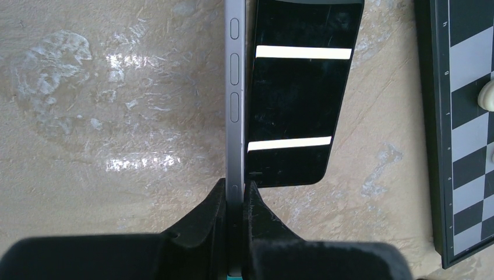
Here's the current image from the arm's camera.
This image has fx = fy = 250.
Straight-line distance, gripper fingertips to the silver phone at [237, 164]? 5.0 cm
